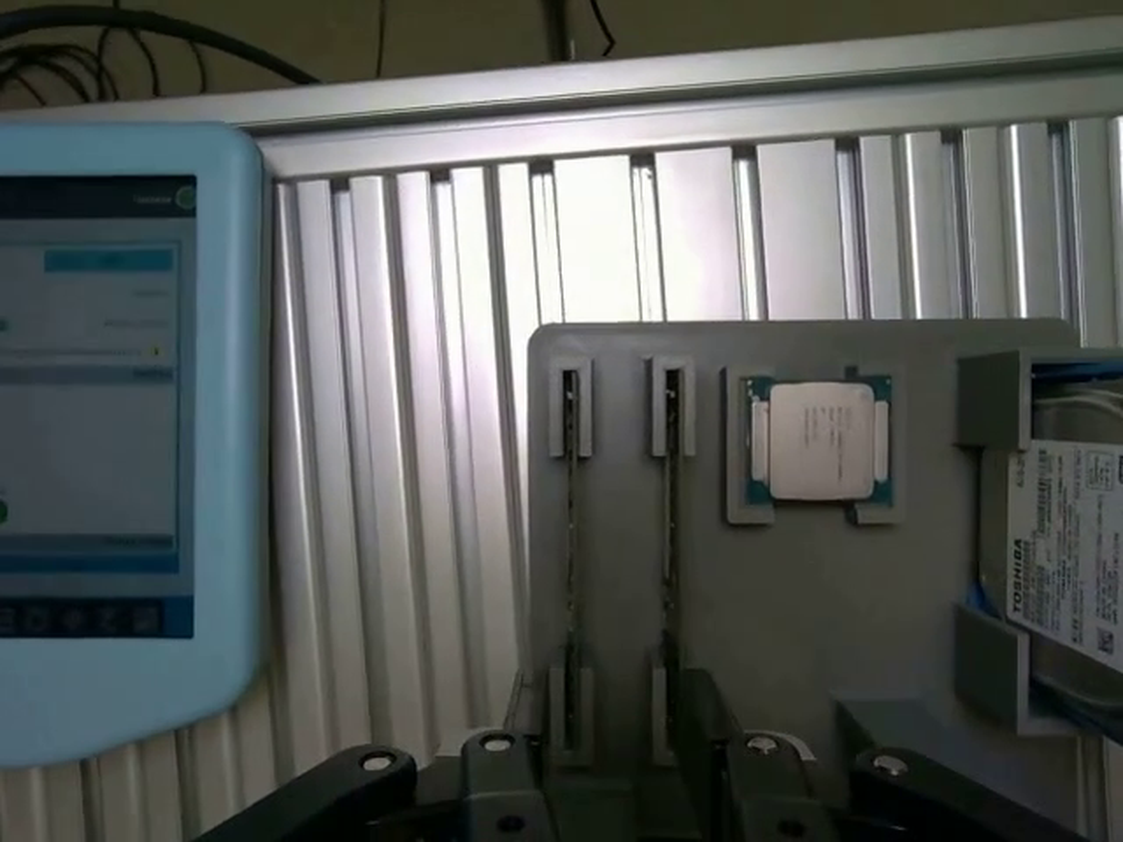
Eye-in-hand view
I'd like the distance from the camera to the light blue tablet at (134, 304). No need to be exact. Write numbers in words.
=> two hundred forty-five millimetres
